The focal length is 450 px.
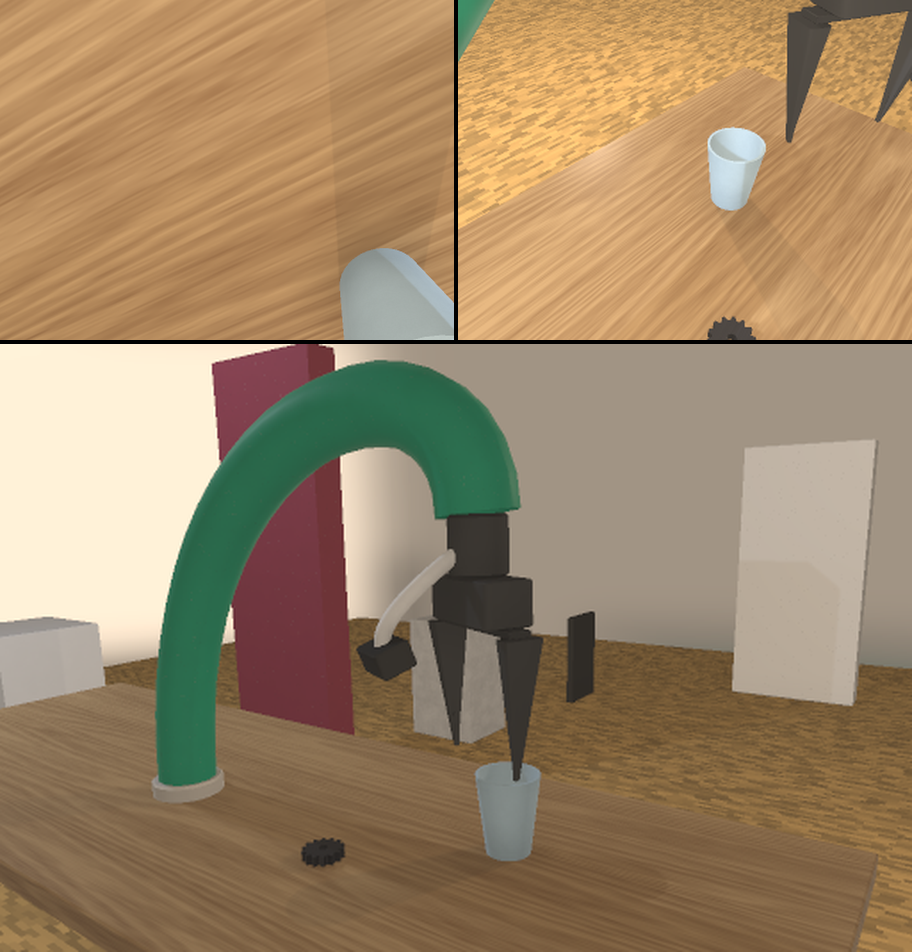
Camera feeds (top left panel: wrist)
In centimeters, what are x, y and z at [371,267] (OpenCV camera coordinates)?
(7.8, 5.2, 23.6)

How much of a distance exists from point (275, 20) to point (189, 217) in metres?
0.115

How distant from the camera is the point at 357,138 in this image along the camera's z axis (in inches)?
9.20

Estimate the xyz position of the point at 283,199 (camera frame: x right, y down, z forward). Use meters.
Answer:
(0.032, 0.017, 0.248)

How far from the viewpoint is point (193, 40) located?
22.4cm

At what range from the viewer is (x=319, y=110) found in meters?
0.230

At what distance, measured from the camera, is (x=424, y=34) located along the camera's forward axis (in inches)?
8.46

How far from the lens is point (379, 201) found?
0.802 ft

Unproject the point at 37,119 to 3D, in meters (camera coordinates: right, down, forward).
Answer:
(-0.099, -0.026, 0.242)

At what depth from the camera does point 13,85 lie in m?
0.237

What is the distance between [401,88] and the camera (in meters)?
0.224

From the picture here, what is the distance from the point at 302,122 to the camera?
23.3 centimetres

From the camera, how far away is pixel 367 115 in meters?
0.229
